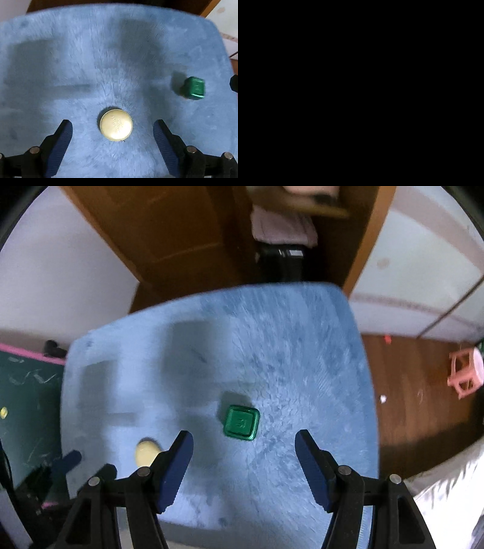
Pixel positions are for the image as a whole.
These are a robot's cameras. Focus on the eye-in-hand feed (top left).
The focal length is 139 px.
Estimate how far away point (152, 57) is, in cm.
26.4
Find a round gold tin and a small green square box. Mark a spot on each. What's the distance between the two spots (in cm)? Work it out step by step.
Round gold tin: at (116, 124), depth ≈ 21.7 cm
Small green square box: at (194, 87), depth ≈ 21.4 cm
Offset in the image plane ≈ 15.0 cm
Depth offset = 21.7 - 21.4 = 0.3 cm
Straight-line distance = sqrt(offset in the image plane^2 + depth offset^2) = sqrt(15.0^2 + 0.3^2) = 15.0 cm
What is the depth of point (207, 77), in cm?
26.2
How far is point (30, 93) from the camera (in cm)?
23.4
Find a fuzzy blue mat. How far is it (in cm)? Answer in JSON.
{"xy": [66, 61], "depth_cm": 25.2}
